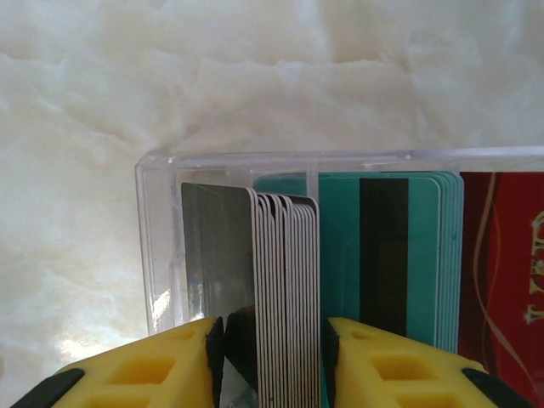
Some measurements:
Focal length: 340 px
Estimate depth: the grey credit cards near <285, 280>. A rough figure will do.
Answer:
about 8 centimetres
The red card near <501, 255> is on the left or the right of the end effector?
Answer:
right
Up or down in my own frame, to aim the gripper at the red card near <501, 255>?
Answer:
up
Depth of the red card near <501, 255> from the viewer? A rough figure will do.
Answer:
about 9 centimetres
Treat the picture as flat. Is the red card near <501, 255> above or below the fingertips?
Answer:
above
